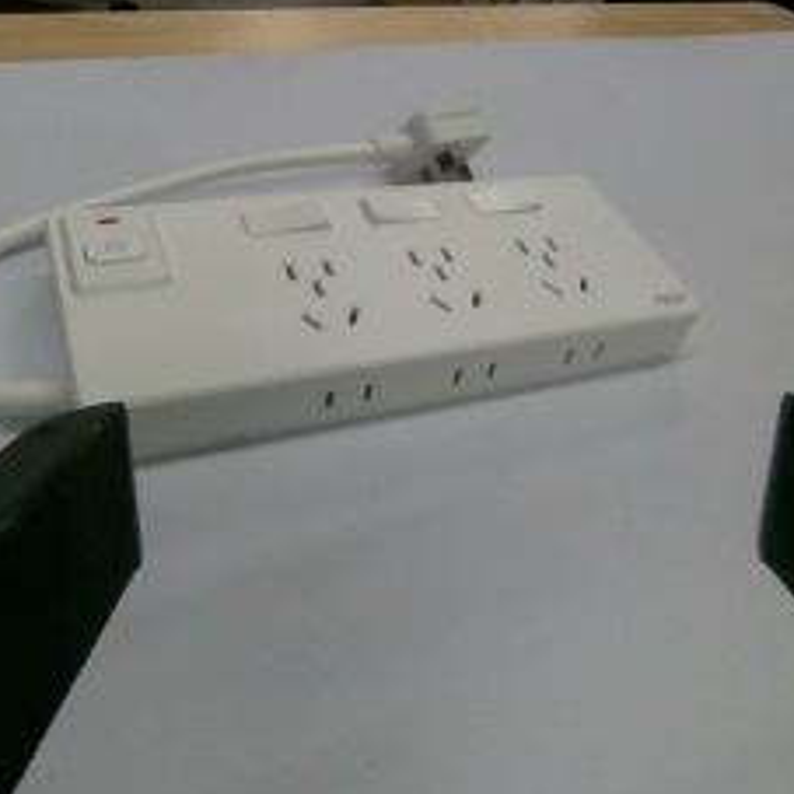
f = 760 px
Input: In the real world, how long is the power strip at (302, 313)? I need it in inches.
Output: 8.3in
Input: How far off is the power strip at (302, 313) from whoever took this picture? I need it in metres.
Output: 0.234m
